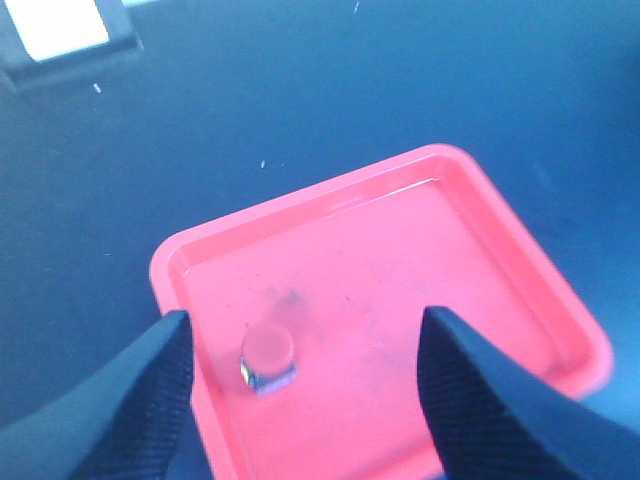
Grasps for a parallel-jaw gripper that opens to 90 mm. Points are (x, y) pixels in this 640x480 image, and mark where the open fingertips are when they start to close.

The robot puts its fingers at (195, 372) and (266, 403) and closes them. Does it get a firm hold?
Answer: No

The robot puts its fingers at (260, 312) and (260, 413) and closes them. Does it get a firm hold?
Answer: Yes

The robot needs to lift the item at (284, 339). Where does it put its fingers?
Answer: [[258, 414], [273, 311]]

